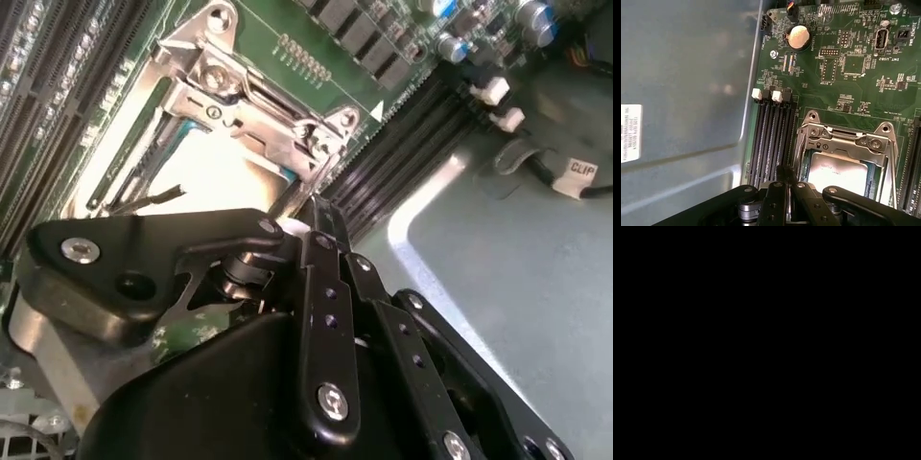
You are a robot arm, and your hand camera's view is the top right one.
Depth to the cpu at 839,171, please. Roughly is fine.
about 6 inches
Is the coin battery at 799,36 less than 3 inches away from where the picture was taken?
no
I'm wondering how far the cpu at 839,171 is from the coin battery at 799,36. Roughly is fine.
about 5 inches
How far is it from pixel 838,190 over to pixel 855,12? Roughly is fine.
about 5 inches
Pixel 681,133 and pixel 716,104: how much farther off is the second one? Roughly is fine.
about 1 inch
